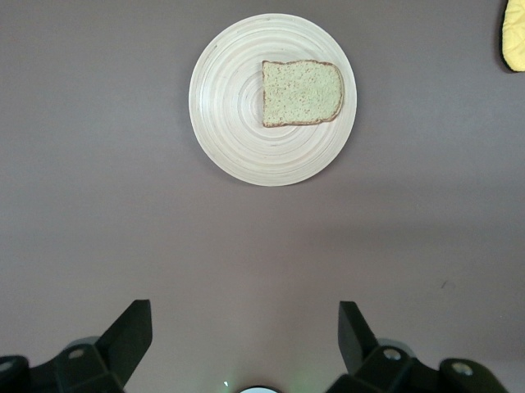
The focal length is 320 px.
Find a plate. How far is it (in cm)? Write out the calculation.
Location: (280, 155)
Endpoints: (189, 99), (356, 99)
Size in pixels = 356 - 189 = 167 px
Actual size ≈ 30.1 cm
Distance from the camera = focal length · actual size / size in pixels = 320 · 30.1 / 167 = 57.7 cm
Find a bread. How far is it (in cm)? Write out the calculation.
Location: (303, 93)
Endpoints: (263, 93), (343, 93)
Size in pixels = 343 - 263 = 80 px
Actual size ≈ 14.2 cm
Distance from the camera = focal length · actual size / size in pixels = 320 · 14.2 / 80 = 56.8 cm
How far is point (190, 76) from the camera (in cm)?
61.0
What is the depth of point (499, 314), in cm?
65.2
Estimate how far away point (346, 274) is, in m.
0.65
